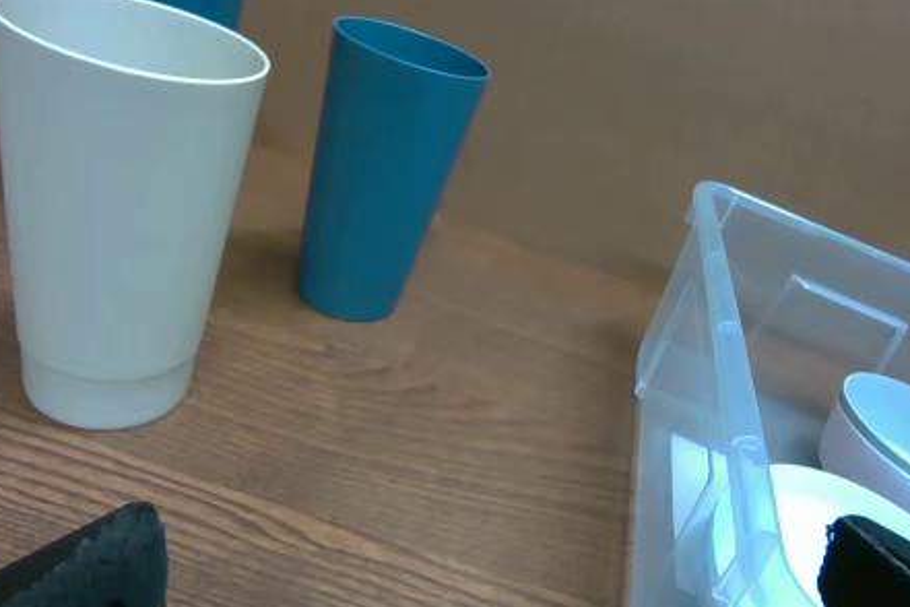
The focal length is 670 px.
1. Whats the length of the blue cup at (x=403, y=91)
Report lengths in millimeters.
180 millimeters
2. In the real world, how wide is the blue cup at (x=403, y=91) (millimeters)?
75 millimeters
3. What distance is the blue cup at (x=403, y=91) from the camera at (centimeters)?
34.0 centimeters
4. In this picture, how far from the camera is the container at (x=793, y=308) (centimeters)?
49.0 centimeters
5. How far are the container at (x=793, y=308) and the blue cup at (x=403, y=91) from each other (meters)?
0.324 meters
